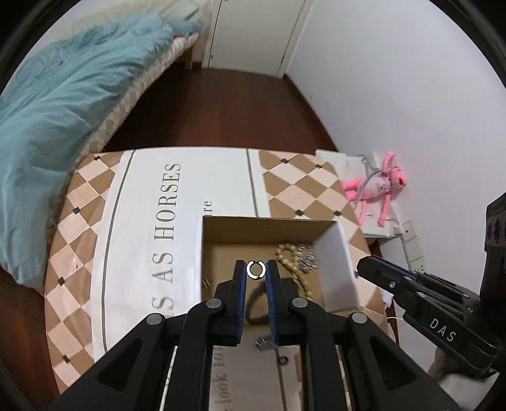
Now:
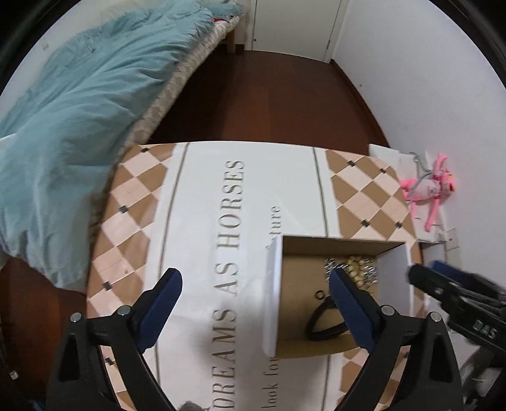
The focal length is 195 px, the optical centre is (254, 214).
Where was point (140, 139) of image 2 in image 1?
[94, 150]
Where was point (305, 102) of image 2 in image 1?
[255, 116]
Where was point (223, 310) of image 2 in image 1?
[161, 298]
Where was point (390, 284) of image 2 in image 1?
[329, 266]
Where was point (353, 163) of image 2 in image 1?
[286, 161]
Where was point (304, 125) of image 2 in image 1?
[253, 138]
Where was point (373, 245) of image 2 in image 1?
[300, 225]
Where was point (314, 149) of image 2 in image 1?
[247, 150]
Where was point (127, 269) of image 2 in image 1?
[78, 264]
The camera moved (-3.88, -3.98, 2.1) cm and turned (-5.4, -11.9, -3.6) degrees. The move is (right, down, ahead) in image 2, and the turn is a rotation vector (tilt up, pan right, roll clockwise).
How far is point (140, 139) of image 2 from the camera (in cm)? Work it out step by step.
Match in image 1: (94, 150)
Lens distortion: too large to triangulate
Depth ~ 35.4 cm
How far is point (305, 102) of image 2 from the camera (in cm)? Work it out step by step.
Match in image 1: (255, 116)
Lens distortion: too large to triangulate
Depth ~ 113.7 cm
